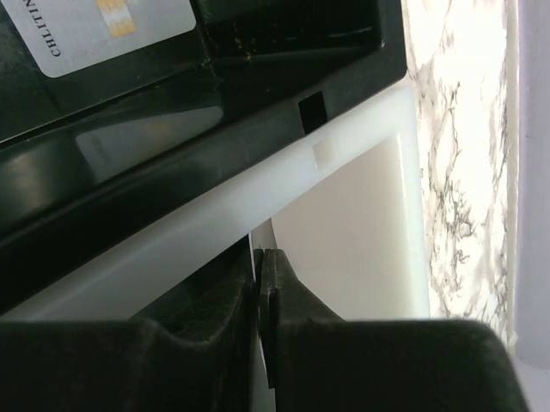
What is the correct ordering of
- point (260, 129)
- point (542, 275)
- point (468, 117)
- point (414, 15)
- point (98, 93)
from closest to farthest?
point (260, 129) → point (98, 93) → point (414, 15) → point (468, 117) → point (542, 275)

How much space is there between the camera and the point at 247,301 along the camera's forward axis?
0.098m

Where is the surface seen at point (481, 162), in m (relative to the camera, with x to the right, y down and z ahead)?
(0.180, -0.038, 0.320)

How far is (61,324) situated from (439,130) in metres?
0.274

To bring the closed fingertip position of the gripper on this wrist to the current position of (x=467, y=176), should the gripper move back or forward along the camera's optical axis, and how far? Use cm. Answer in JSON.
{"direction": "forward", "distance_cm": 16.1}

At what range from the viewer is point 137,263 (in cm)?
9.0

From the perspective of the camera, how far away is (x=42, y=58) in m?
0.114

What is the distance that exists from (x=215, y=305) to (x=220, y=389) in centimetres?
3.2

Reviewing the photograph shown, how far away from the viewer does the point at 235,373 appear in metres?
0.072

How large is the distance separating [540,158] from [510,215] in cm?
6.6

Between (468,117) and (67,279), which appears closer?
(67,279)

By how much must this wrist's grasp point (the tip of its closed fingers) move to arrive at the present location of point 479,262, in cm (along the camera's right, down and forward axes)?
(21.3, 3.8, 22.4)

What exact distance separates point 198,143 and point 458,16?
236 mm

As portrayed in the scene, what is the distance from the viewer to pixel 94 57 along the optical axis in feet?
0.404

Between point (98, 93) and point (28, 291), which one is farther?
point (98, 93)

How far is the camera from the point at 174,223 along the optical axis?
9.4 cm

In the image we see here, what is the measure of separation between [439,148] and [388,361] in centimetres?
26.7

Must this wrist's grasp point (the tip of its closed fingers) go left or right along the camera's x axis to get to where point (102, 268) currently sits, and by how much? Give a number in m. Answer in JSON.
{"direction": "left", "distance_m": 0.034}

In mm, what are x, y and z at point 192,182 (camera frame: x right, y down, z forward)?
(-20, -6, 92)

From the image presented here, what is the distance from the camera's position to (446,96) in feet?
0.844

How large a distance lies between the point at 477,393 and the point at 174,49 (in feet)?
0.466

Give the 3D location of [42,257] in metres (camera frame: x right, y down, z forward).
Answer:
(-0.046, 0.010, 0.074)

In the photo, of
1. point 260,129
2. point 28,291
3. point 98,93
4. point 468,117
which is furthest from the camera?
point 468,117

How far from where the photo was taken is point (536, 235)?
0.423 m

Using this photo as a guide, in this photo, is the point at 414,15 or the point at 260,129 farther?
the point at 414,15

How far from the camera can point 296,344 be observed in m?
0.033

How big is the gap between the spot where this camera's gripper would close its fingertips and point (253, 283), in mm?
35
